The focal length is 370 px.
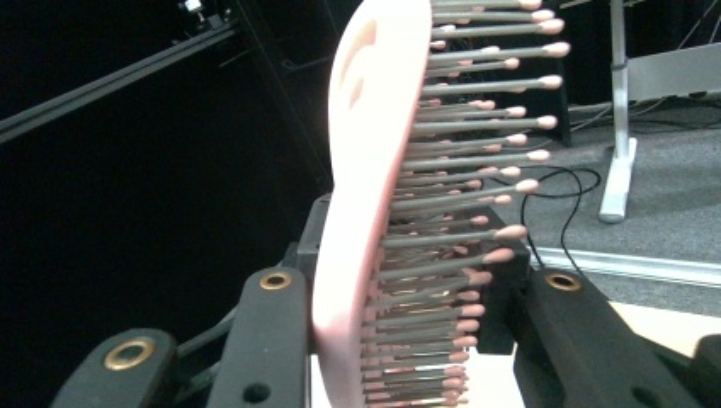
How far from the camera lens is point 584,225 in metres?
1.233

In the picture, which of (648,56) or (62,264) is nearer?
(62,264)

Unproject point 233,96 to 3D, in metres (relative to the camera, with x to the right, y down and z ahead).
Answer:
(-0.420, -0.358, 1.231)

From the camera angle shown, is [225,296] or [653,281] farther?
[225,296]

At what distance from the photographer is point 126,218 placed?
1008 mm

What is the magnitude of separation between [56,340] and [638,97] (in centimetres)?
190.3

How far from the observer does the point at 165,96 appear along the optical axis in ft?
3.486

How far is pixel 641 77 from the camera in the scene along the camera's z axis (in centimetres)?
124.6

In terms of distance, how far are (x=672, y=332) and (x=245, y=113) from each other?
4.051 feet

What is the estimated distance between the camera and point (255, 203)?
4.379 ft

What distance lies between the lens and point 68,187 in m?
0.903

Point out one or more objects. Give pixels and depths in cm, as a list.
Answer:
- brush (374, 170): 5.8 cm

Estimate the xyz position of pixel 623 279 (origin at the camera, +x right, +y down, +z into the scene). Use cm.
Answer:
(74.5, 21.6, 103.7)

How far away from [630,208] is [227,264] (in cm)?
136.4

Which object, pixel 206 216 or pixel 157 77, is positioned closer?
pixel 157 77

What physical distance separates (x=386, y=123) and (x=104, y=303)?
3.870 feet

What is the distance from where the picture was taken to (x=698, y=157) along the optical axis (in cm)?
128.4

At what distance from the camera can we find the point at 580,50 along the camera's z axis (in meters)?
1.456
